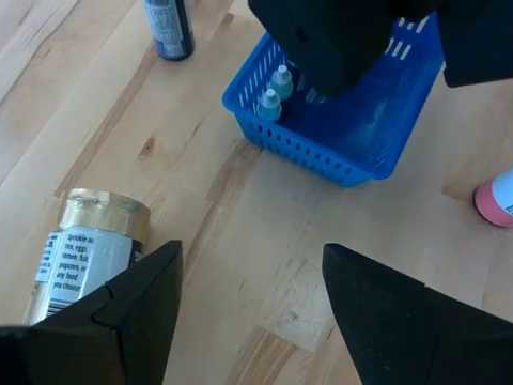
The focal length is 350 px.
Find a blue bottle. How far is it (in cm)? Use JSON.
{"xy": [182, 39], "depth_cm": 28.5}
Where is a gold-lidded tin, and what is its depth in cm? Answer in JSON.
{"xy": [94, 245], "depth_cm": 19.3}
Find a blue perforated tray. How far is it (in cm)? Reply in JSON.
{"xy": [341, 135], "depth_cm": 27.0}
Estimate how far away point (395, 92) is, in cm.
27.7
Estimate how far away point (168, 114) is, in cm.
28.7
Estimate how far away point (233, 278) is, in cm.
23.9
